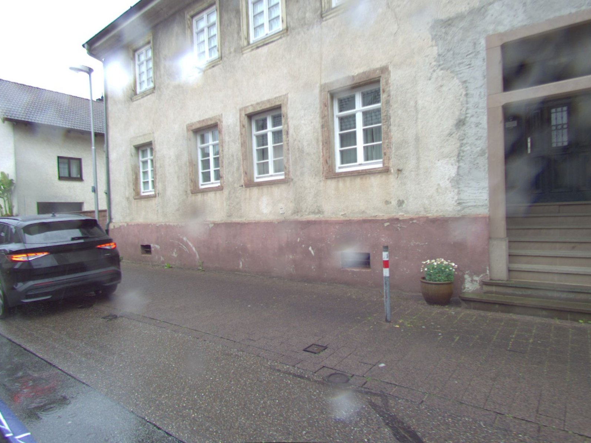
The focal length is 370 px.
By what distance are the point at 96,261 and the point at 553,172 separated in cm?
762

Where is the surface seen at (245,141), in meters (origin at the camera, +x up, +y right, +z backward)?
(1.72, -1.10, -8.13)

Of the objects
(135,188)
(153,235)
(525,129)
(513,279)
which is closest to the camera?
(513,279)

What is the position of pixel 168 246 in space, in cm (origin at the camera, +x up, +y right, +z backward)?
(-66, -346, -996)

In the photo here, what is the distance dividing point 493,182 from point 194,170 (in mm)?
6801

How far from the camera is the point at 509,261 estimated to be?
16.8ft

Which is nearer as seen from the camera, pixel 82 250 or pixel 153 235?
pixel 82 250

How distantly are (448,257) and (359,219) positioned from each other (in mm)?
1547

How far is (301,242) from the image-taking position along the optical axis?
719cm

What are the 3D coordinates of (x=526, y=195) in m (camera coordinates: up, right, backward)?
(0.44, 4.04, -6.58)

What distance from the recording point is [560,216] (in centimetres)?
592

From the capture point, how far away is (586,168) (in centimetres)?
610

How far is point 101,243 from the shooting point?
5685 mm

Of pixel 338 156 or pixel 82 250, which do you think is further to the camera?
pixel 338 156

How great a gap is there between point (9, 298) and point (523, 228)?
8051mm

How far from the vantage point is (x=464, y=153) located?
5452 mm

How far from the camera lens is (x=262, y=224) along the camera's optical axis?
7809 millimetres

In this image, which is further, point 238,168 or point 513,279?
point 238,168

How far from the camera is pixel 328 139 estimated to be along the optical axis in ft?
22.6

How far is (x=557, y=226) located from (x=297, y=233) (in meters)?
4.22

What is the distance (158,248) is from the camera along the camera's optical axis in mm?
10284

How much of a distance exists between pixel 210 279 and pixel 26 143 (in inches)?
679

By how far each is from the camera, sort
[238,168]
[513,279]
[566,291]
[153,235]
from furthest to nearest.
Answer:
[153,235]
[238,168]
[513,279]
[566,291]
